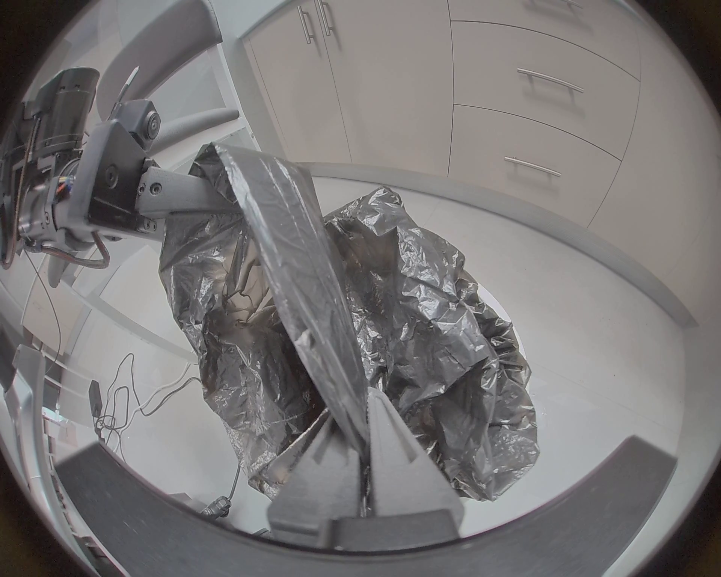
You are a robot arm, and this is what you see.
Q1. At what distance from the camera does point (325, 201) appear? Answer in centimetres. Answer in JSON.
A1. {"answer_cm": 77.1}

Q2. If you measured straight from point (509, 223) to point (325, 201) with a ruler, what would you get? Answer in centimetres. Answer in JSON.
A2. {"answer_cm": 70.4}

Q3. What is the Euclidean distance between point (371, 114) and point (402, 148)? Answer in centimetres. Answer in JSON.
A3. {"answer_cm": 14.8}

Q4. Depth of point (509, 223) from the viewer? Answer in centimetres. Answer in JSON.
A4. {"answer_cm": 53.2}

